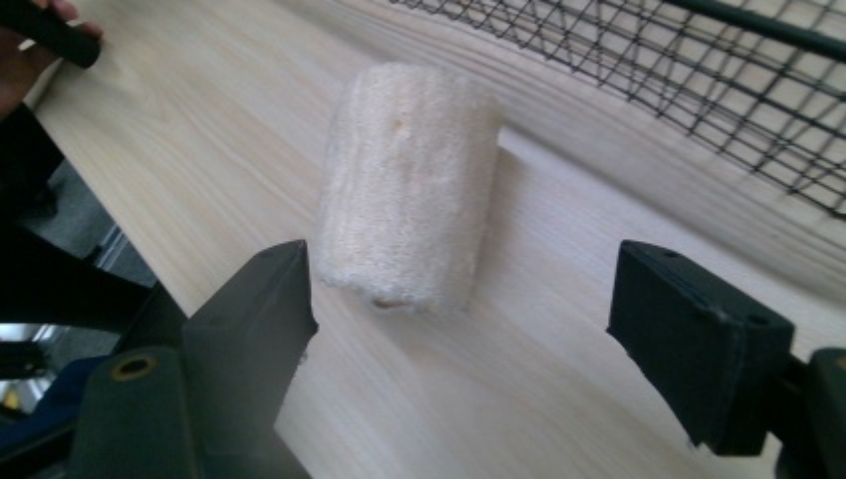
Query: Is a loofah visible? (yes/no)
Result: yes
